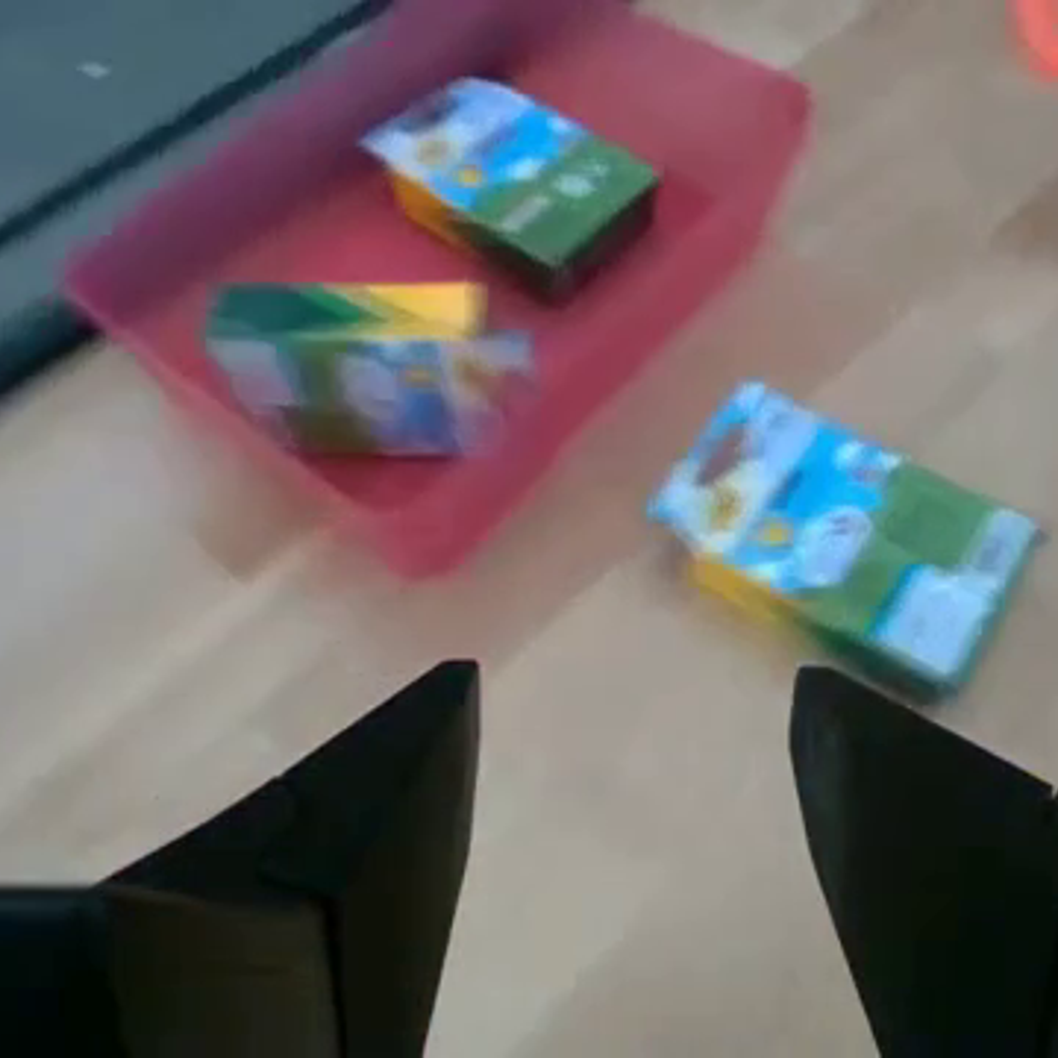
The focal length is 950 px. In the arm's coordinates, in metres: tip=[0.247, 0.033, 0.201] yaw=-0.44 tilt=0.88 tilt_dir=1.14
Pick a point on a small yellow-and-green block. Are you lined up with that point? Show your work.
Small yellow-and-green block: at (365, 371)
Spot straight below the gripper: (582, 949)
Offset right in the picture ≈ -0.077 m
Offset up in the picture ≈ 0.186 m
Picture right, in the arm's axes = (cos(yaw), sin(yaw)) = (cos(-0.44), sin(-0.44)) = (0.905, -0.426)
Picture up, in the arm's axes = (-sin(yaw), cos(yaw)) = (0.426, 0.905)
Move = offset right × picture right + offset up × picture up = -0.077 × (0.905, -0.426) + 0.186 × (0.426, 0.905) = (0.010, 0.201) m
Goal = tip + move = (0.247, 0.033) + (0.010, 0.201) = (0.257, 0.234) m
Length of the move = √(0.010² + 0.201²) = 0.201 m
Lined up (within 0.02 m)? 0.201 ≥ 0.02, so no
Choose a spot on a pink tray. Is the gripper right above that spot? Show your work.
Pink tray: at (727, 119)
Spot straight below the gripper: (582, 949)
Offset right in the picture ≈ 0.068 m
Offset up in the picture ≈ 0.330 m
Picture right, in the arm's axes = (cos(yaw), sin(yaw)) = (cos(-0.44), sin(-0.44)) = (0.905, -0.426)
Picture up, in the arm's axes = (-sin(yaw), cos(yaw)) = (0.426, 0.905)
Move = offset right × picture right + offset up × picture up = 0.068 × (0.905, -0.426) + 0.330 × (0.426, 0.905) = (0.202, 0.270) m
Goal = tip + move = (0.247, 0.033) + (0.202, 0.270) = (0.449, 0.303) m
Length of the move = √(0.202² + 0.270²) = 0.337 m
Lined up (within 0.02 m)? 0.337 ≥ 0.02, so no
